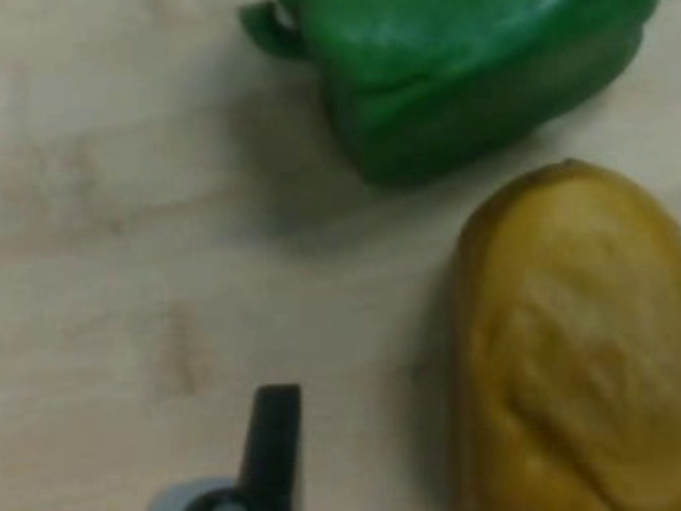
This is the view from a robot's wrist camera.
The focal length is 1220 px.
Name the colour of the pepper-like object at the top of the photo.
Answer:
The pepper-like object is green.
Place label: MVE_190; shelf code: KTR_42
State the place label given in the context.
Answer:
The place label is MVE_190.
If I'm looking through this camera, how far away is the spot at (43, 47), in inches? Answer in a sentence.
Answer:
Relative to the camera, the spot at (43, 47) sits at a depth of 12.6 in.
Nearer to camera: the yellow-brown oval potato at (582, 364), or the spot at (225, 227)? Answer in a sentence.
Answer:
When the yellow-brown oval potato at (582, 364) and the spot at (225, 227) are compared by distance to the camera, the closer is the yellow-brown oval potato at (582, 364).
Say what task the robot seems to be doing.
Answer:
Probably picking up produce from a table
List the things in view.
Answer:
Green pepper, yellow-brown oval item, dark gripper part, wooden surface
